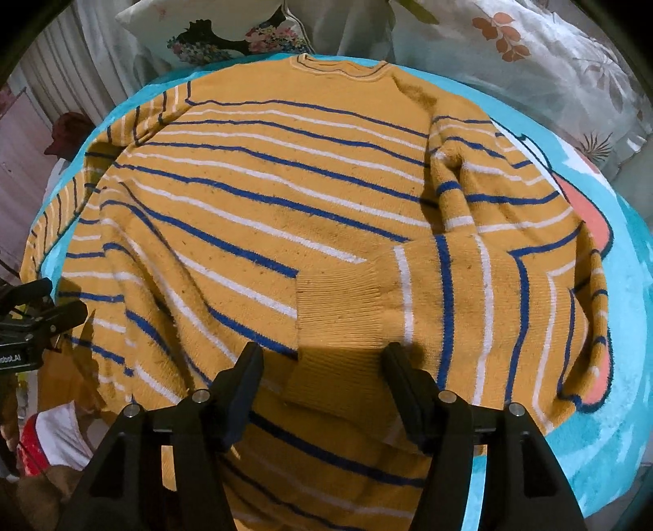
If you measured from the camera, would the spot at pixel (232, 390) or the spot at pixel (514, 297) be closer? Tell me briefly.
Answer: The spot at pixel (232, 390), it seems.
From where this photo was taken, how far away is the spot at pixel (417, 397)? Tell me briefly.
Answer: 7.6cm from the camera.
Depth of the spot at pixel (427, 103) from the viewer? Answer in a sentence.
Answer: The camera is 24.1cm from the spot at pixel (427, 103).
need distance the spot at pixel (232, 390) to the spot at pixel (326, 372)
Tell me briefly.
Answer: Looks like 5.5cm.
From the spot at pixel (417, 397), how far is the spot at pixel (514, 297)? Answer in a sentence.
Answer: My estimate is 8.4cm.
